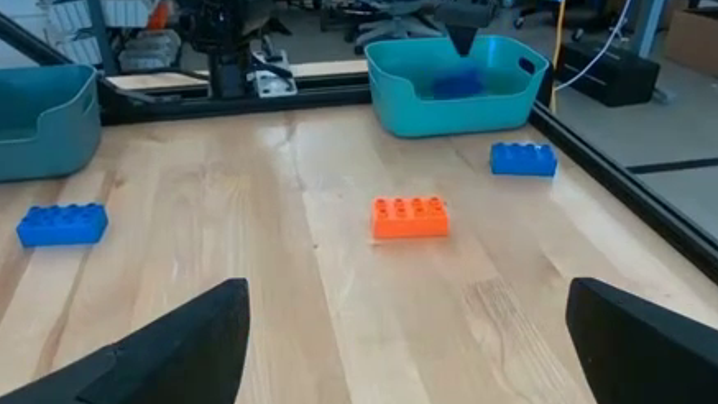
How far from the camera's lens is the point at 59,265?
419 millimetres

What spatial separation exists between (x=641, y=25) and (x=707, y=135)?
0.779 metres

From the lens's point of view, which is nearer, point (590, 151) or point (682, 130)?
point (590, 151)

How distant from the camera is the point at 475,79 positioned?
2.303ft

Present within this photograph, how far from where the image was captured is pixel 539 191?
0.515m

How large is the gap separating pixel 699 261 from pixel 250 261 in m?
0.355

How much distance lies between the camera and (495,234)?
1.499ft

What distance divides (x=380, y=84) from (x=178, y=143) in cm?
23.7

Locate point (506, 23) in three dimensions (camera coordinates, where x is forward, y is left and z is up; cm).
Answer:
(394.6, -109.3, 131.8)

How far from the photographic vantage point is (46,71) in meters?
0.585

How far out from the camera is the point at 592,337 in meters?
0.096

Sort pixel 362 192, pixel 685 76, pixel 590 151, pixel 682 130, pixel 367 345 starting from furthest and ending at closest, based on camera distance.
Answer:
pixel 685 76 → pixel 682 130 → pixel 590 151 → pixel 362 192 → pixel 367 345

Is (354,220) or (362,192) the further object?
(362,192)

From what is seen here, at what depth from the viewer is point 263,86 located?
68.9 centimetres

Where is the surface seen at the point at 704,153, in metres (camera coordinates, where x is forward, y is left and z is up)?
(2.411, -1.571, 0.221)

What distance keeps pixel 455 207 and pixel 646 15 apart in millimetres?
3052

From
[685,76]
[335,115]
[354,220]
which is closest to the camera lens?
[354,220]

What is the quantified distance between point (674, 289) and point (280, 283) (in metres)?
0.296

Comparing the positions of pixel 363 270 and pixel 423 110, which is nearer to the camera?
pixel 363 270

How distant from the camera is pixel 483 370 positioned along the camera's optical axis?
33.1 cm

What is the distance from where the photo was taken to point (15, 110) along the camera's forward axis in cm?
59.7

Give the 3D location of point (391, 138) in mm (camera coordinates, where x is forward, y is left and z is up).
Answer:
(614, -38, 72)

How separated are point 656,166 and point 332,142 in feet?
7.076
